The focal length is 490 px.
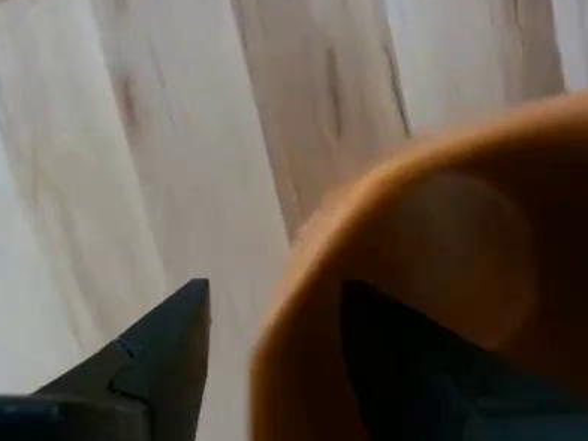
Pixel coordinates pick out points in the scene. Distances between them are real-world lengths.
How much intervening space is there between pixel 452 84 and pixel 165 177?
9.3 cm

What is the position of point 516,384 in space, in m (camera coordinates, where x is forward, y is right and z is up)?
(0.066, 0.028, -0.021)

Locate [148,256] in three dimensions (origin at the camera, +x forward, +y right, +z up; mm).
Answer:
(160, -49, -12)

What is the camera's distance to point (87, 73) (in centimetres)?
15.1

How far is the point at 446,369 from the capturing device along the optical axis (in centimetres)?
6.9

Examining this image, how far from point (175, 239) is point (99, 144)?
41mm

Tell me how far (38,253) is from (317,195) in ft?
0.326

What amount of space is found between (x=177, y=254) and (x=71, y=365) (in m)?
0.060

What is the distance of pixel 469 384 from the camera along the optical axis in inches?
2.59

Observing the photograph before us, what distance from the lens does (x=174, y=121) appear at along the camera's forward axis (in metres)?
0.152

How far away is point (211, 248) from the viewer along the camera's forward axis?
0.159 m

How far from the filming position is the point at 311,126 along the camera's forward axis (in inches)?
5.97

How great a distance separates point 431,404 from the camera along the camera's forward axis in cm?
7.1

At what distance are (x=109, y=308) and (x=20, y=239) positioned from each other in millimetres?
40

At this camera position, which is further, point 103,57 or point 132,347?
point 103,57

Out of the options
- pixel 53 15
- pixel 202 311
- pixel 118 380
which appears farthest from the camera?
pixel 53 15

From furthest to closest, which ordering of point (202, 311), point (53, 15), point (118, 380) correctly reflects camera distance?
point (53, 15) → point (202, 311) → point (118, 380)

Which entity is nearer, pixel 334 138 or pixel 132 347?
pixel 132 347

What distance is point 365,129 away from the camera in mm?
151

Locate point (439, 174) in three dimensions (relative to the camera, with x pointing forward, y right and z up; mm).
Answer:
(145, 41, 13)

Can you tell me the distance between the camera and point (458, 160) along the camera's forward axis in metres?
0.145

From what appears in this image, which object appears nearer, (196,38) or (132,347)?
(132,347)
